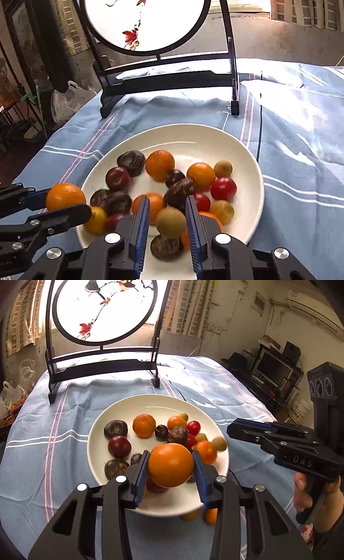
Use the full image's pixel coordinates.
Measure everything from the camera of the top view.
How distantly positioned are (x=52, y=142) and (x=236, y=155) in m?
0.450

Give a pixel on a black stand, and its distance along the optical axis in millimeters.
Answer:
[166,79], 465 millimeters

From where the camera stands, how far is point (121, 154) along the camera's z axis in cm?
32.9

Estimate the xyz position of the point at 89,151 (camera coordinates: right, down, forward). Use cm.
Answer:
(-17.8, 2.4, 39.4)

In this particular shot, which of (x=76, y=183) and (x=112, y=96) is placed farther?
(x=112, y=96)

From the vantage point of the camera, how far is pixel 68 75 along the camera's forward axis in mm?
1418

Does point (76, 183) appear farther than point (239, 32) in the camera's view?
No

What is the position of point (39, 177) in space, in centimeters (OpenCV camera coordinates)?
(-30.5, 8.2, 36.7)

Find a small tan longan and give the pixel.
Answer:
(171, 222)

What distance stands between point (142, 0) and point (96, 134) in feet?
1.082

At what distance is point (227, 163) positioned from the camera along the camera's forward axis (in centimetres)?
25.3

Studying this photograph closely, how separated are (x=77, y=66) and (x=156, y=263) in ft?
5.510

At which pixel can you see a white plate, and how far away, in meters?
(246, 165), 0.245 meters

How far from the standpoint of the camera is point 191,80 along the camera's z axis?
0.447 metres

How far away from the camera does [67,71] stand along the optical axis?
140.4cm

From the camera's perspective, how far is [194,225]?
0.090m

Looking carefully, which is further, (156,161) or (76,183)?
(76,183)

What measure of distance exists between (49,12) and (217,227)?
5.827 feet

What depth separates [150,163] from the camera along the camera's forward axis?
0.907 feet

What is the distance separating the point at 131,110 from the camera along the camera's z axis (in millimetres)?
475
